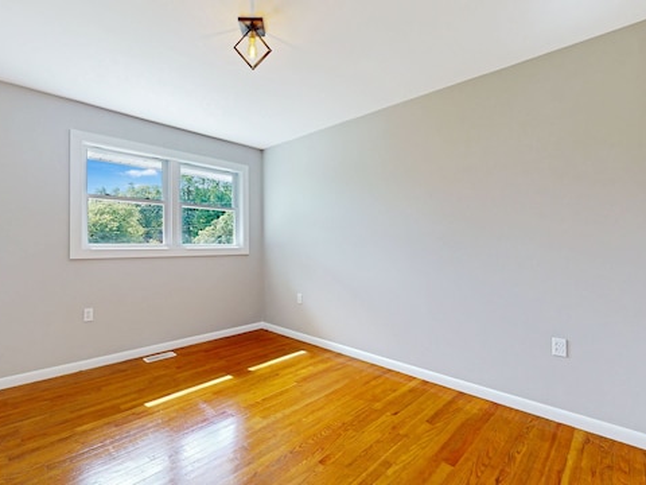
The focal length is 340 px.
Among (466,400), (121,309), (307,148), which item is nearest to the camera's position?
(466,400)

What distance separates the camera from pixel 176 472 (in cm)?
165

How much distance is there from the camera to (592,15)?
1936 mm

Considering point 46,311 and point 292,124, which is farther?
point 292,124

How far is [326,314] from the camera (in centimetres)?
368

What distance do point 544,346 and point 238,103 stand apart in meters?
2.98

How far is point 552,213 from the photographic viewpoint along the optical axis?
230cm

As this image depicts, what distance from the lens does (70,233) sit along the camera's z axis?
281 centimetres

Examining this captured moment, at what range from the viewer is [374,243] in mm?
3242

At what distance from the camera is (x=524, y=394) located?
7.91 ft

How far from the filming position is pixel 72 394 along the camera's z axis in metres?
2.43

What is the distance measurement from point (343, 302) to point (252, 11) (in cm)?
260

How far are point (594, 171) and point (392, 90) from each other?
1493 mm

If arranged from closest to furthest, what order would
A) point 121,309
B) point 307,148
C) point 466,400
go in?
point 466,400, point 121,309, point 307,148

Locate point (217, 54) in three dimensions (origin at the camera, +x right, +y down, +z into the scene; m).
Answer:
(-0.70, -1.24, 2.19)

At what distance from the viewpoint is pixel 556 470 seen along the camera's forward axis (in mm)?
1788

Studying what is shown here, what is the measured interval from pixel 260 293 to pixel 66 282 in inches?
84.5

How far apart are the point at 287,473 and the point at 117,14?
2.58 metres

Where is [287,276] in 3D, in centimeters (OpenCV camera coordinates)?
(-45, 42, 414)

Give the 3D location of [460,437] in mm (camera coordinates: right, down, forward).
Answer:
(811, 1157, 2068)

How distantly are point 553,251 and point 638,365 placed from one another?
75cm

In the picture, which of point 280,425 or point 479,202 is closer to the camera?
point 280,425

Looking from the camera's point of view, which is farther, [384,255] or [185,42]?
[384,255]
